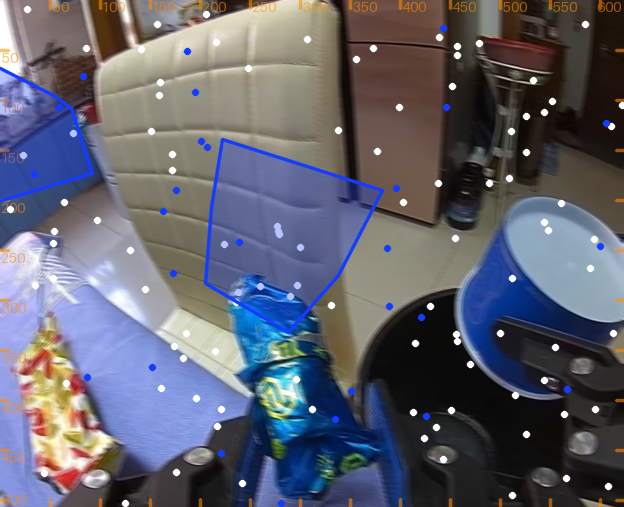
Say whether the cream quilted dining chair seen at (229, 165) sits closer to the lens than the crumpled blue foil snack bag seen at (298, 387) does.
Nope
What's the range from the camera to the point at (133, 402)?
193 mm
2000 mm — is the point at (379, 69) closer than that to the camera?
Yep
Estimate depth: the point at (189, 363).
225 mm
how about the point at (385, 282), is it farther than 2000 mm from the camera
Nope
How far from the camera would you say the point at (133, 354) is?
226 mm
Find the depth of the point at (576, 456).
53 mm
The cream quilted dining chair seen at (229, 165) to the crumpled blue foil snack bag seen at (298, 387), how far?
312 mm
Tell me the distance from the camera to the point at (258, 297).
112 mm
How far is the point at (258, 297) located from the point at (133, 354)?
171 mm
